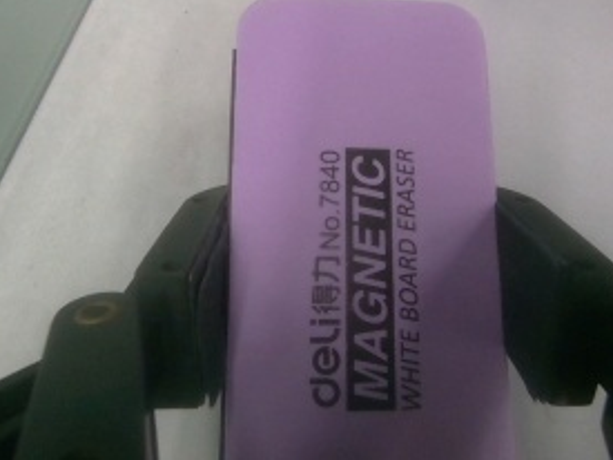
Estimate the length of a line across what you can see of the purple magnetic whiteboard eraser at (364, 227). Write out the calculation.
Actual size ≈ 4.2 cm
Edges: (232, 227), (493, 227)
Apparent size = 493 - 232 = 261 px
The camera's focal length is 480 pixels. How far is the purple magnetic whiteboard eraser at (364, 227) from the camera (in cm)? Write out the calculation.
Distance from the camera = focal length × actual size / apparent size = 480 × 4.2 / 261 = 7.7 cm
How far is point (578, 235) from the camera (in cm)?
7.2
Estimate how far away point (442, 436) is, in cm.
7.2
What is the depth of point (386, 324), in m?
0.074
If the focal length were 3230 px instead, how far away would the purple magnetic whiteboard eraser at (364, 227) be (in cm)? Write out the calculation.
Distance from the camera = focal length × actual size / apparent size = 3230 × 4.2 / 261 = 52.0 cm
